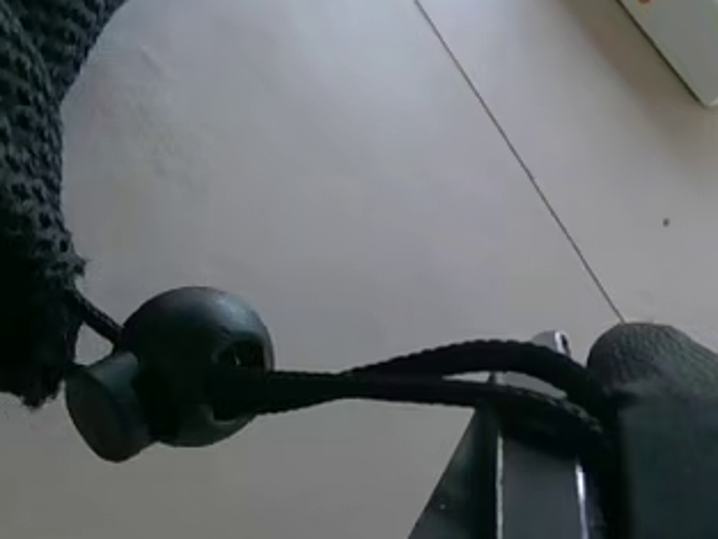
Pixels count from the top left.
Operator: Where in the image can you see a round toggle? Answer "null" if you can't see it.
Robot: <168, 375>
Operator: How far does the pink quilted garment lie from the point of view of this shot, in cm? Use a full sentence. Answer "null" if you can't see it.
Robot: null
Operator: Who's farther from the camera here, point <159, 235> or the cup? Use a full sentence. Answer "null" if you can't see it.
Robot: null
